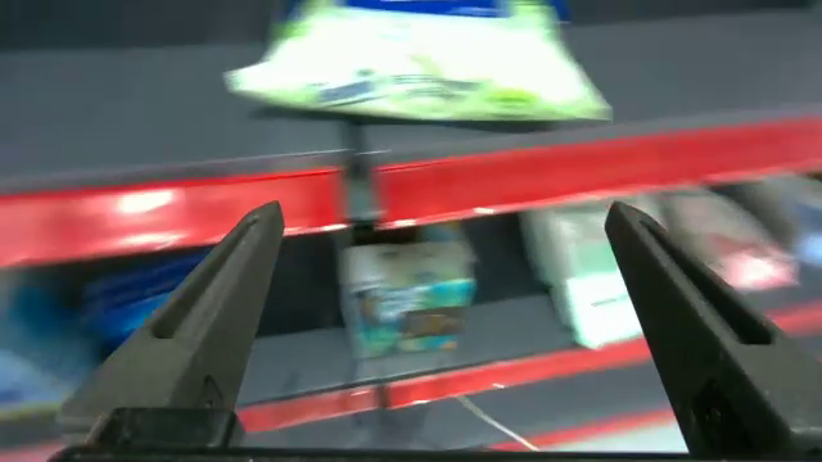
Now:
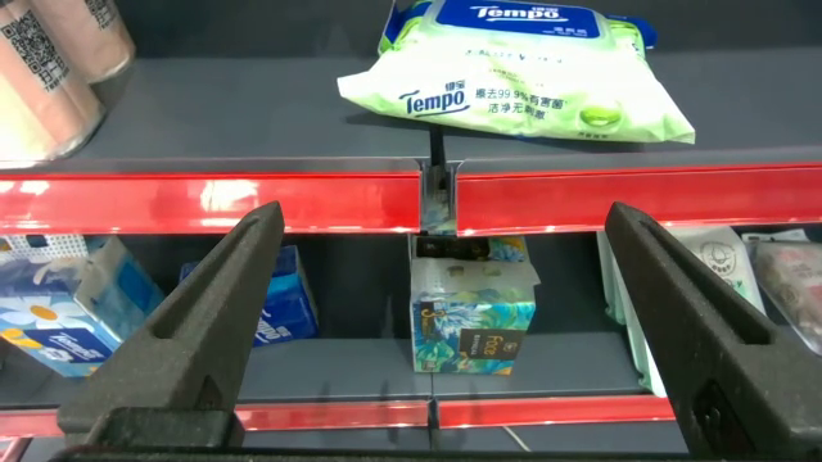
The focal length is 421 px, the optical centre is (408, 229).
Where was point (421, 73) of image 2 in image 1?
[326, 62]
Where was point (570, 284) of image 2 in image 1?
[505, 252]
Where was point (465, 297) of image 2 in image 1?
[403, 281]
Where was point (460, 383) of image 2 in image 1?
[406, 362]
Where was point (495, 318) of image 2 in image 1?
[434, 298]
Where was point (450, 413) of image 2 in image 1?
[401, 393]
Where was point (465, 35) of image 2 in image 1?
[366, 17]
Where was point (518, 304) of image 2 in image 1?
[454, 282]
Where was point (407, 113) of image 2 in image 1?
[315, 104]
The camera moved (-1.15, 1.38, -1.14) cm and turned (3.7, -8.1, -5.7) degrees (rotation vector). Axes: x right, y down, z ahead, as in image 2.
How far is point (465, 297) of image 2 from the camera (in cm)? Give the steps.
Same point in image 1: (403, 281)
Lens distortion: small
Corrected for the turn = (403, 281) rotated by (-3.7, 8.1, 5.7) degrees = (456, 312)
Disparity in y = 312 − 297 = 15 px
Pixels from centre = 312 − 229 = 83 px
Depth = (focal length × move down − pixels from centre × move ahead) ÷ disparity = (421 × 1.38 − 83 × (-1.14)) ÷ 15 = (580.98 − (-94.62)) ÷ 15 = 675.6 ÷ 15 = 45.0 cm
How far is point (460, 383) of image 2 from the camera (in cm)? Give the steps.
Same point in image 1: (406, 362)
Lens distortion: small
Corrected for the turn = (406, 362) rotated by (-3.7, 8.1, 5.7) degrees = (451, 396)
Disparity in y = 396 − 383 = 13 px
Pixels from centre = 396 − 229 = 167 px
Depth = (focal length × move down − pixels from centre × move ahead) ÷ disparity = (421 × 1.38 − 167 × (-1.14)) ÷ 13 = (580.98 − (-190.38)) ÷ 13 = 771.36 ÷ 13 = 59.3 cm
